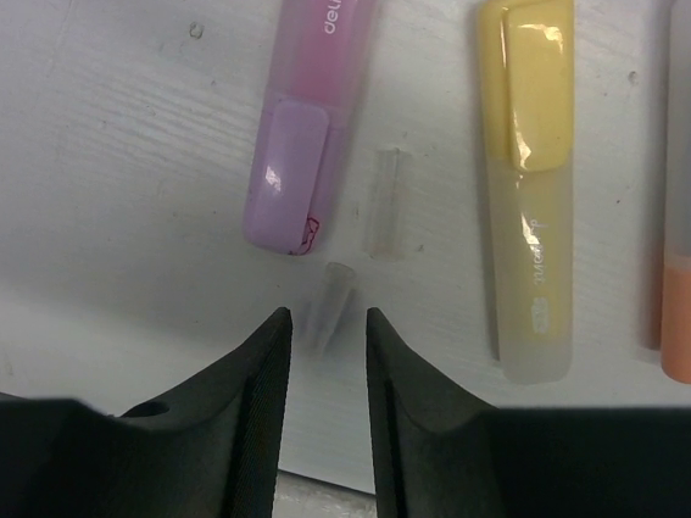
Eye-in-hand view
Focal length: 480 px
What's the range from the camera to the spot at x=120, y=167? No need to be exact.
around 15 cm
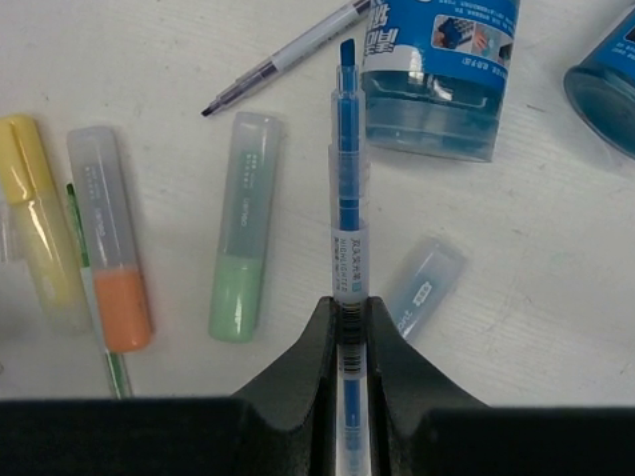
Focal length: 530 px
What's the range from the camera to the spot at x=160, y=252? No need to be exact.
around 29 cm
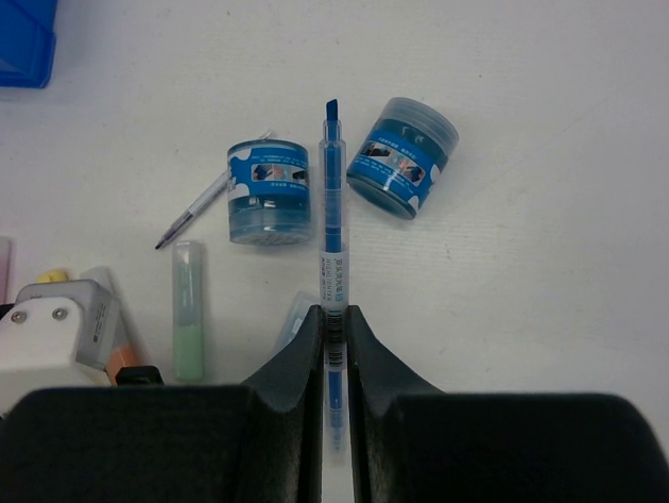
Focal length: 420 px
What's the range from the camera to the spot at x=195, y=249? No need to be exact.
around 36 cm
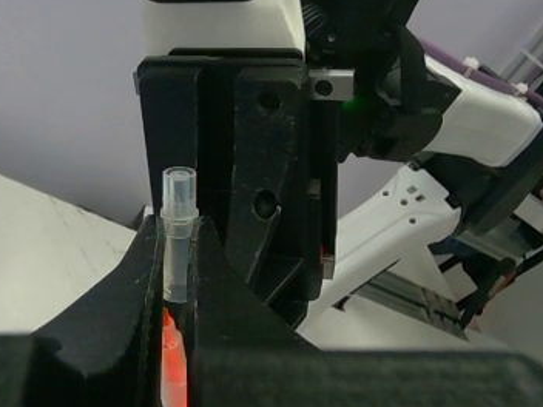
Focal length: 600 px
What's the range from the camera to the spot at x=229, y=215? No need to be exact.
around 20 cm
